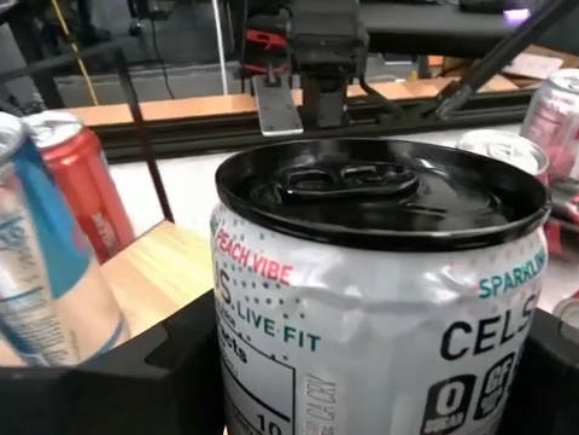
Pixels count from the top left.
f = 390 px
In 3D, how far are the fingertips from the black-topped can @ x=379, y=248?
6.2cm
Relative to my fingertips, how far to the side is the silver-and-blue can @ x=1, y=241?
left by 12.5cm
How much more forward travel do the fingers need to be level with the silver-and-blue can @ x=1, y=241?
3.9cm
